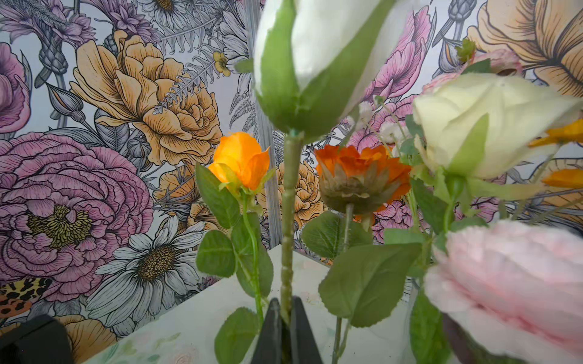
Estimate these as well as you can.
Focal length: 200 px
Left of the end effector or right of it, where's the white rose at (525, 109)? Right
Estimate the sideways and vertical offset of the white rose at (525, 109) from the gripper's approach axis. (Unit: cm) Right 11.9 centimeters, up 7.6 centimeters
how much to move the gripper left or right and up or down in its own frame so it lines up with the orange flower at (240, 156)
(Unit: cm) Left 4.4 centimeters, up 3.0 centimeters
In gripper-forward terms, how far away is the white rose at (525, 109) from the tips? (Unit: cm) 4.7 centimeters
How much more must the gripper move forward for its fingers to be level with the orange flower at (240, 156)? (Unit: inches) 4.6 inches
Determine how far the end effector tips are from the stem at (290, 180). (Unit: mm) 59 millimeters
